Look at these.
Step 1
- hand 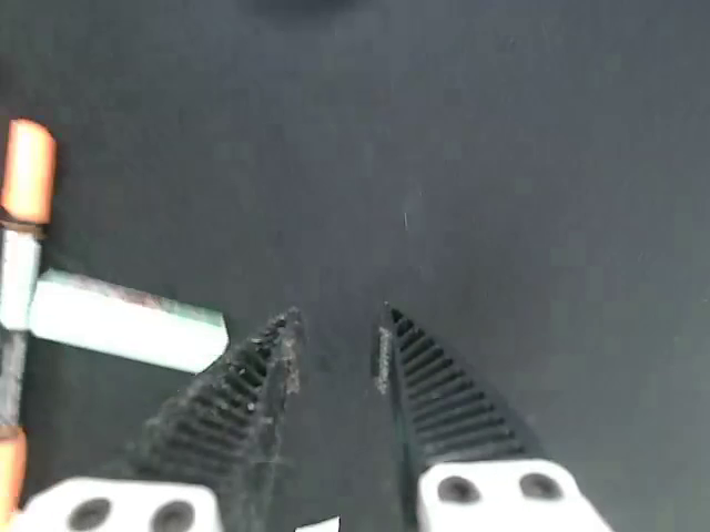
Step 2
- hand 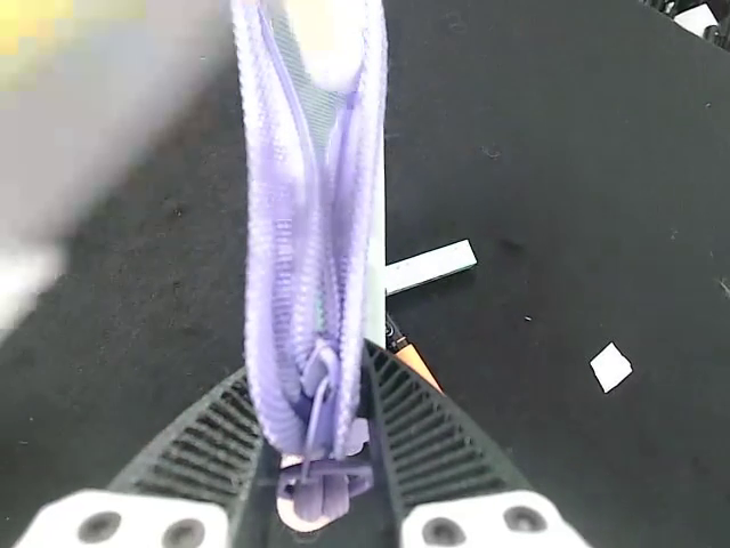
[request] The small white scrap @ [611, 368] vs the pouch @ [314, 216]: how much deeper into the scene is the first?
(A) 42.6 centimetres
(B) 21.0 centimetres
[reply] B
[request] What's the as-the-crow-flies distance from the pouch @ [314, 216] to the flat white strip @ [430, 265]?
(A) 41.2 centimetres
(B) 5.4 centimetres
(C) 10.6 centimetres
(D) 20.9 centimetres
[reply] D
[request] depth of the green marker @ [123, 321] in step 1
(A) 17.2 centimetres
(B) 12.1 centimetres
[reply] A
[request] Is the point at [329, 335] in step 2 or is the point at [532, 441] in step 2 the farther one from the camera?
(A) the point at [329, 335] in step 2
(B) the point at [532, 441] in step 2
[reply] B
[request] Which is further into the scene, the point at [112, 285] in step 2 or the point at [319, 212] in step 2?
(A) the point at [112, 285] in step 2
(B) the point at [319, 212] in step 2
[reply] A
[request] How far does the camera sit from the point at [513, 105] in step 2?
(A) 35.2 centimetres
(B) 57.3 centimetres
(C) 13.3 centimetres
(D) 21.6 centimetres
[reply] A
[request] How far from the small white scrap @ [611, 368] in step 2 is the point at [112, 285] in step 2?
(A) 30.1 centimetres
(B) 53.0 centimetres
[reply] A
